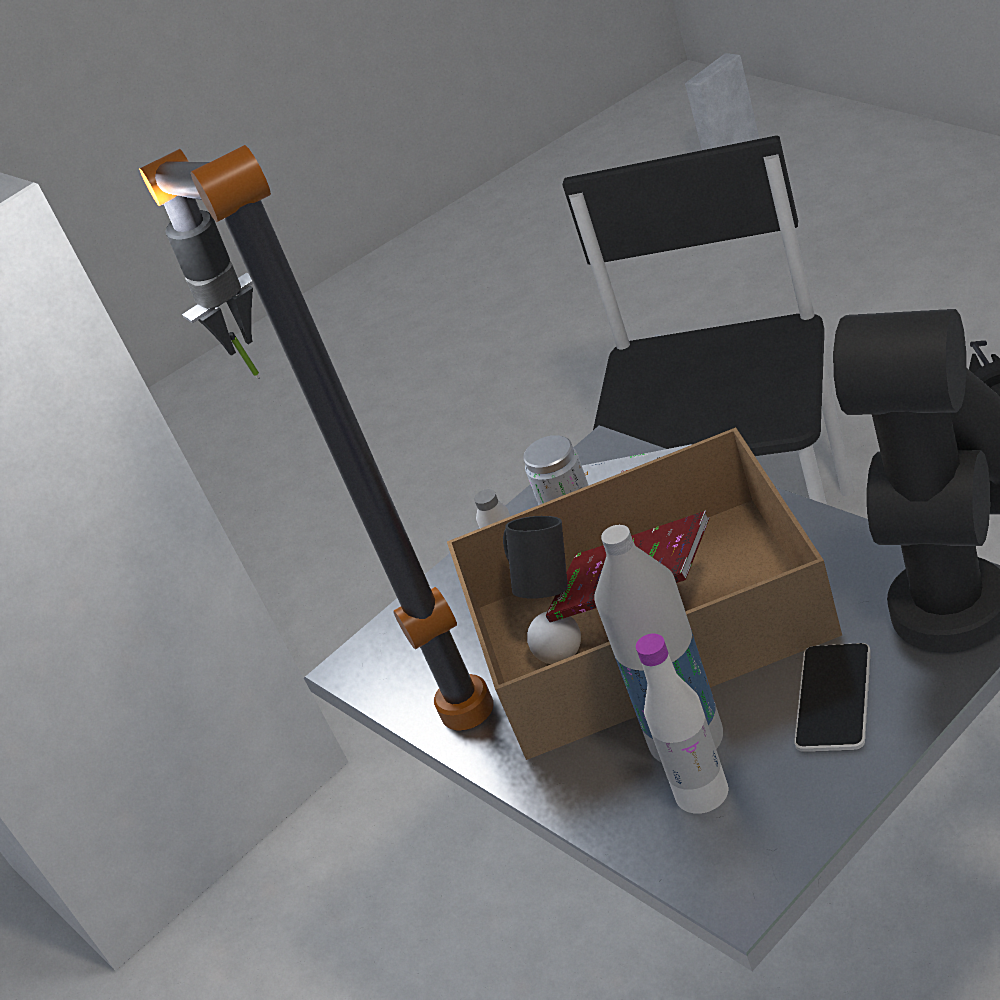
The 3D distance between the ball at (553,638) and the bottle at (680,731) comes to 0.3 m.
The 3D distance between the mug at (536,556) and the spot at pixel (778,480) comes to 1.7 m.
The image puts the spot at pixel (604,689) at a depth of 1.8 m.
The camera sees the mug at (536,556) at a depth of 1.9 m.
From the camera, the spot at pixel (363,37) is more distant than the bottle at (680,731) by 3.1 m.
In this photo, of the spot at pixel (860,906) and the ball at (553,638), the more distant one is the spot at pixel (860,906).
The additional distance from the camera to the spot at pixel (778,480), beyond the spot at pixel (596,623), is 1.5 m.
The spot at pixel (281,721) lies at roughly 3.1 m from the camera.
